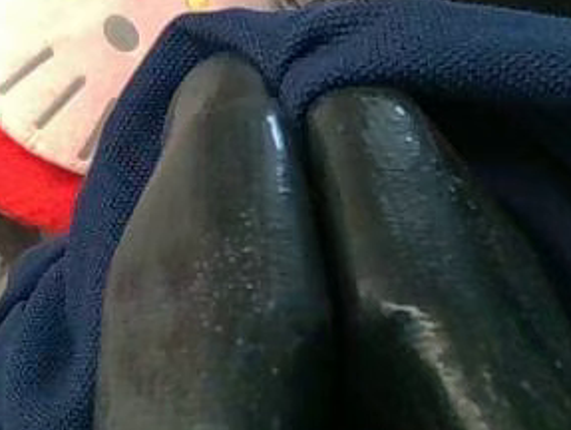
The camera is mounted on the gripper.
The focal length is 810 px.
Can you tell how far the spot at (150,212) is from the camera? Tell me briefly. From the lens, the spot at (150,212) is about 6.5 cm away.
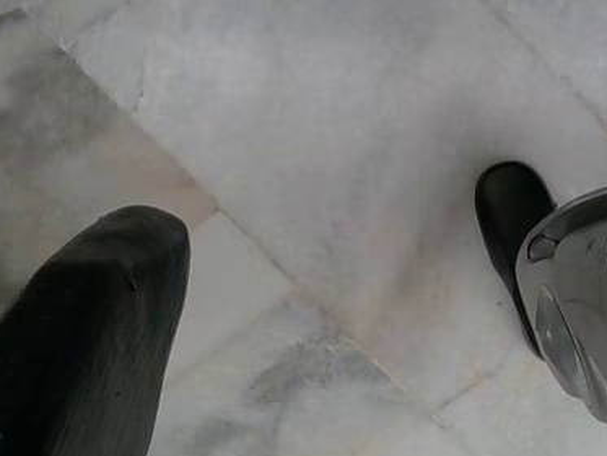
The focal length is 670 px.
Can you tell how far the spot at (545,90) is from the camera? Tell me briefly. From the lens, the spot at (545,90) is about 57.6 cm away.
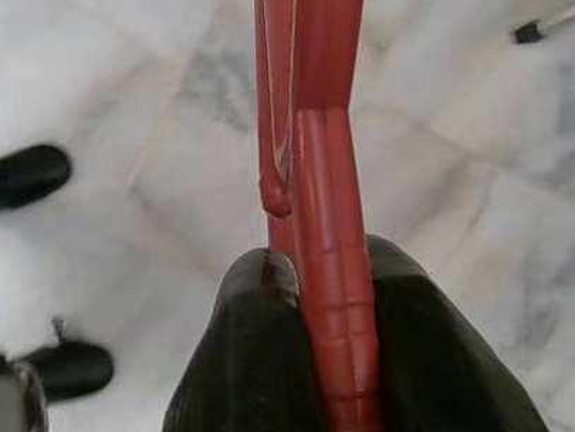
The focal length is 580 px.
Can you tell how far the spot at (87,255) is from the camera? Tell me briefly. From the lens, the spot at (87,255) is about 70.8 cm away.
